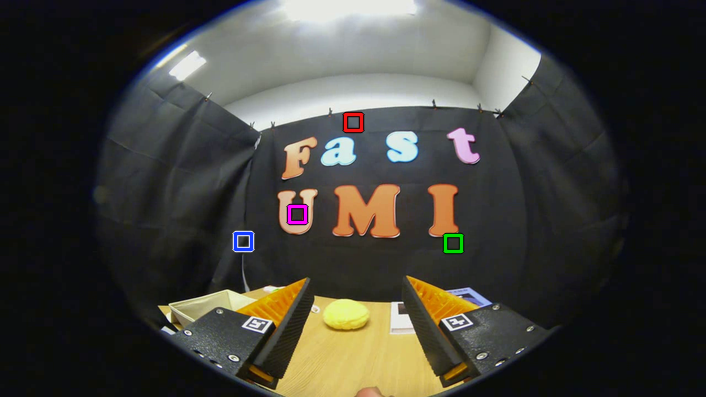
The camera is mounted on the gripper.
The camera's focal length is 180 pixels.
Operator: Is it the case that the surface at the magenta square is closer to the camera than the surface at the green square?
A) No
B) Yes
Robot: A
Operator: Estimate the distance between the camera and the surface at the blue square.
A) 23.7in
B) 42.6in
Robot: B
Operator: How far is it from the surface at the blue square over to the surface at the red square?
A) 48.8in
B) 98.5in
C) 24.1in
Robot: A
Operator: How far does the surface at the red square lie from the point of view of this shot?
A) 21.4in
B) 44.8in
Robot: B
